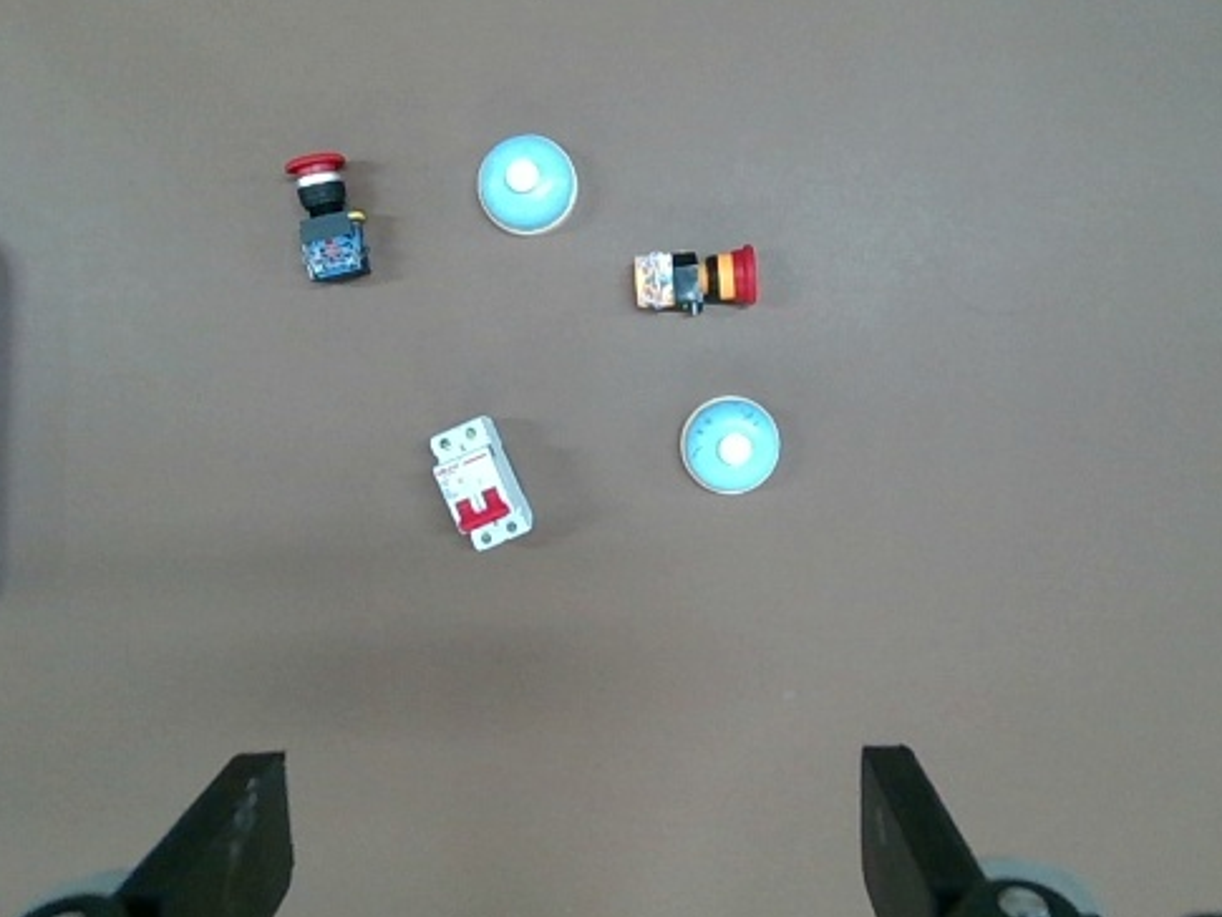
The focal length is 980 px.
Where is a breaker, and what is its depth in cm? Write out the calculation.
Location: (485, 487)
Opposite edges: (454, 426), (504, 542)
Apparent span = √((504 - 454)² + (542 - 426)²) = 126 px
Real span ≈ 7.8 cm
Depth = focal length × real span / apparent span = 980 × 7.8 / 126 = 60.7 cm
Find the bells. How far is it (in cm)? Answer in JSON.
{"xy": [527, 182], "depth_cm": 60.6}
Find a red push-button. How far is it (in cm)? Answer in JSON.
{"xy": [326, 220], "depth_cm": 61.2}
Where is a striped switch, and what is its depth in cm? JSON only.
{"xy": [701, 280], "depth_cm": 61.7}
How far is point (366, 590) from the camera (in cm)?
65.3
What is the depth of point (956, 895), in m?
0.112
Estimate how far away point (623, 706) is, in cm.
65.7
